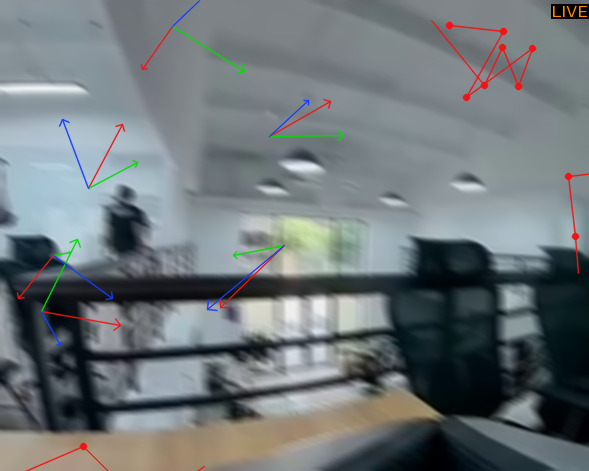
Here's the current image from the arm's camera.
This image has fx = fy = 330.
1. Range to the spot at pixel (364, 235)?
6.44 m
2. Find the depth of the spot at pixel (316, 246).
6.50 m
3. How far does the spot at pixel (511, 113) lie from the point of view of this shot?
4.63 m
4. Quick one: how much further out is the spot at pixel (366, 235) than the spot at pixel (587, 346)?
5.36 m
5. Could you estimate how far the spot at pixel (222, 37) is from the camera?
4.12 m
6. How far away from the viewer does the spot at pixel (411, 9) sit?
3.07 m
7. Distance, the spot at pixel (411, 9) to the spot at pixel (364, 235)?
4.21 m
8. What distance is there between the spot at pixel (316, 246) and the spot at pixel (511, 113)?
4.42 m
